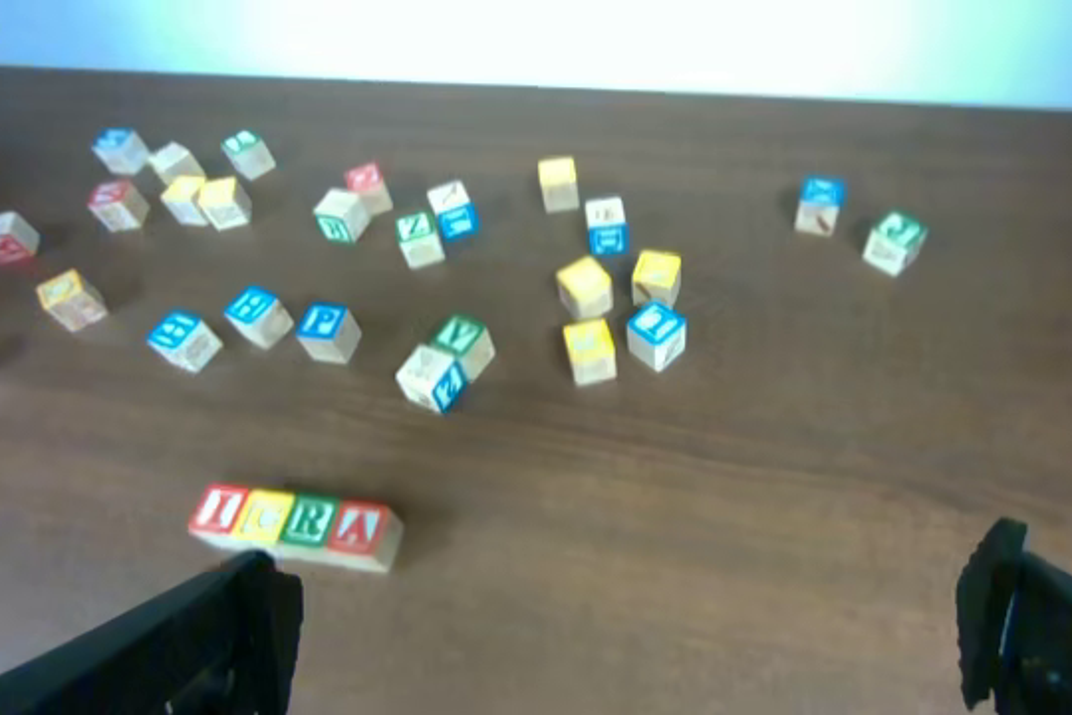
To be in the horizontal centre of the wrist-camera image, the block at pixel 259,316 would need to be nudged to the right.
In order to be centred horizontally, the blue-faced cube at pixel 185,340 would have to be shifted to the right.
